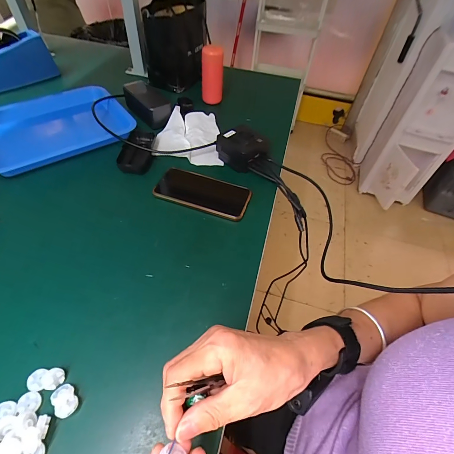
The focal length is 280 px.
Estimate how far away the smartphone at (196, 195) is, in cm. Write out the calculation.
Opposite edges: (159, 179), (247, 206)
True size across the line of sight ≈ 16.1 cm
Size in pixels = √((247 - 159)² + (206 - 179)²) = 92 px
Depth = focal length × true size / size in pixels = 280 × 16.1 / 92 = 49.0 cm
